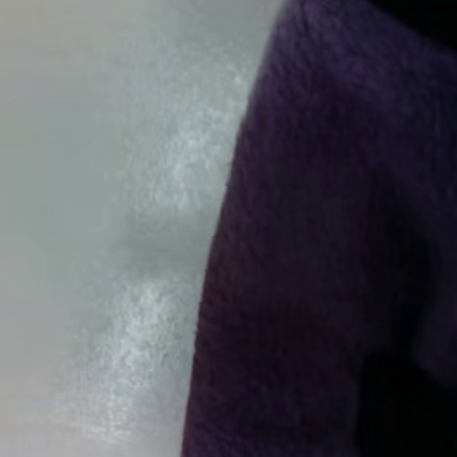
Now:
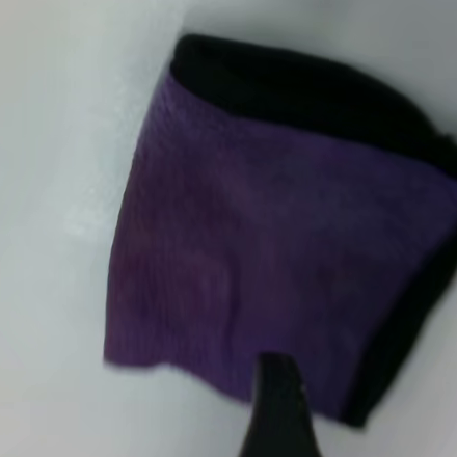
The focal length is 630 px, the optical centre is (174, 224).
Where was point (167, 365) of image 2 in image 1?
out of view
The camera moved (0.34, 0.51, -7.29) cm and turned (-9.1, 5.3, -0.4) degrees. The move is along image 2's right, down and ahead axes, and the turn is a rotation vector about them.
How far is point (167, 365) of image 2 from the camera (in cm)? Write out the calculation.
Same point in image 1: out of view, so can't triangulate
Depth ≈ 24.1 cm
